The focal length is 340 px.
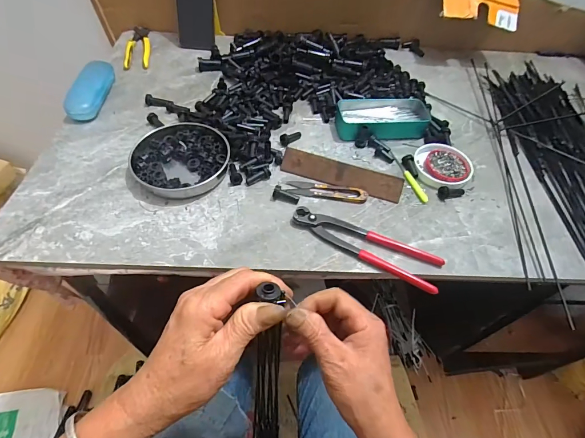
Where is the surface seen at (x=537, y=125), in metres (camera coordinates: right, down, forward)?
(0.458, -0.176, 0.627)

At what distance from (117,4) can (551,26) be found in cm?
102.7

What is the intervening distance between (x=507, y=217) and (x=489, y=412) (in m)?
0.918

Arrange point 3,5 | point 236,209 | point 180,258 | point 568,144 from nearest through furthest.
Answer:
point 180,258, point 236,209, point 568,144, point 3,5

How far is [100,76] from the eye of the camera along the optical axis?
610 mm

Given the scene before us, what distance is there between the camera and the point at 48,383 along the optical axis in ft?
3.486

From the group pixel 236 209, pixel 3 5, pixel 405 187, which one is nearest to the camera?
pixel 236 209

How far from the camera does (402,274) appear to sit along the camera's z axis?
41.4 cm

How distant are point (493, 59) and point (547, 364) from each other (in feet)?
3.332

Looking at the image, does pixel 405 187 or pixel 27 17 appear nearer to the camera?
pixel 405 187

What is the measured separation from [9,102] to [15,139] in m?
0.159

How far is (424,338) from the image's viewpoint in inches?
41.07

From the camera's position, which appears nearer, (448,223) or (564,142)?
(448,223)

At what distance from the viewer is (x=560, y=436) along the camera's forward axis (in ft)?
3.573

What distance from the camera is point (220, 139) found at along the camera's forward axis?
0.532 meters

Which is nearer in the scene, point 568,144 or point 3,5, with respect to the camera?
point 568,144

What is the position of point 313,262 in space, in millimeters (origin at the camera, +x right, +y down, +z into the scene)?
(27, 55, 427)

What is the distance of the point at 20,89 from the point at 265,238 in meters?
1.670

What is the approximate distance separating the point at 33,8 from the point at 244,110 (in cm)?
148.3

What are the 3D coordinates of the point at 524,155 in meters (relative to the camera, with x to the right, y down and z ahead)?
(0.407, -0.112, 0.589)

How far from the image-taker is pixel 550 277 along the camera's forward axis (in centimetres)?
43.5

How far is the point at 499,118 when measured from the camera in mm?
638

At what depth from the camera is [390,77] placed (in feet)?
2.297
